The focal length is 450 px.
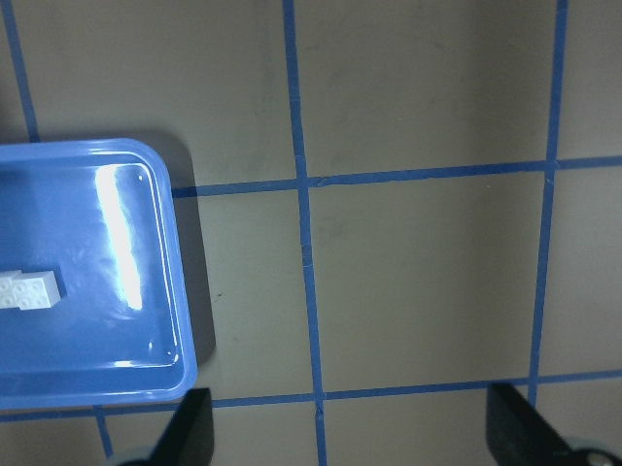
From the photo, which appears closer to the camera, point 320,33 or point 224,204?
point 320,33

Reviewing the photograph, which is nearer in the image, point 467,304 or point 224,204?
point 224,204

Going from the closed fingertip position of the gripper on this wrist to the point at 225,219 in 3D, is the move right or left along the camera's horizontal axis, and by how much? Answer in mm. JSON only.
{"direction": "left", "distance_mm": 97}

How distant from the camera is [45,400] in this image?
0.47 metres

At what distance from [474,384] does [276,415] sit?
22.4 cm

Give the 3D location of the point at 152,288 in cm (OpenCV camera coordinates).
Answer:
(-16.4, 5.7, 46.2)

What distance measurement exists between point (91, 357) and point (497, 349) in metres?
0.44

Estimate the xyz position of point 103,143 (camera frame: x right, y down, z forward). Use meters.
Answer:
(-0.181, -0.078, 0.390)

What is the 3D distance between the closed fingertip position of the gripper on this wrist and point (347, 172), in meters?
0.30

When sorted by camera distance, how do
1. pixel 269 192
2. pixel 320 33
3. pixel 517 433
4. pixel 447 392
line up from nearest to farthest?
pixel 517 433 → pixel 320 33 → pixel 269 192 → pixel 447 392

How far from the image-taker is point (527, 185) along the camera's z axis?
437mm

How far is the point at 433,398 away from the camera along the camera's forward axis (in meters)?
0.51

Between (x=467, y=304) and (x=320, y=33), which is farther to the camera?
(x=467, y=304)

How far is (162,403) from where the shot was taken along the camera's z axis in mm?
504

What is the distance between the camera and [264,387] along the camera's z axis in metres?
0.50

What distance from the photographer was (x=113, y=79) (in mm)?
404

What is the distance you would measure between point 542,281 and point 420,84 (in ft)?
0.78

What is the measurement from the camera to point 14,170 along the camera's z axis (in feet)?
1.39

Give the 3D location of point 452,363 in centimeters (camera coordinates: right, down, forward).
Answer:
(15.2, 14.3, 49.4)

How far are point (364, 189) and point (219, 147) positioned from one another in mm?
144

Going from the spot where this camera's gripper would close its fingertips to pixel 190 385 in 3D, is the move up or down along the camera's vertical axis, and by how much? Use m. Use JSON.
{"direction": "down", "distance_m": 0.098}

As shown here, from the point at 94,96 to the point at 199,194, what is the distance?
0.13 meters

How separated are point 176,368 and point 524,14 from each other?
47.6cm

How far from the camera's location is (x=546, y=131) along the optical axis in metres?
0.42

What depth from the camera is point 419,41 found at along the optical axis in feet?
1.31

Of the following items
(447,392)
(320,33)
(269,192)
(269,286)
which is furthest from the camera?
(447,392)

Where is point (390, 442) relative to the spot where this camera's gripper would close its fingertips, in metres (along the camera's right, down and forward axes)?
(0.077, 0.185, 0.363)
